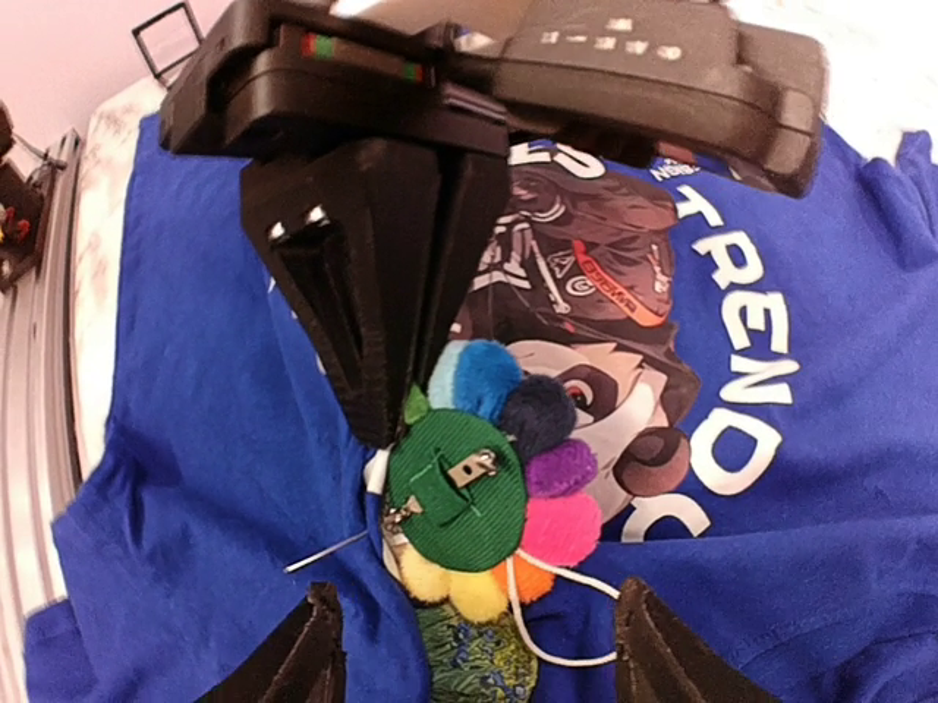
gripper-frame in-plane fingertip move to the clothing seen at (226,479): 0.088 m left, 0.022 m down
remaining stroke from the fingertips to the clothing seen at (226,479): 0.064 m
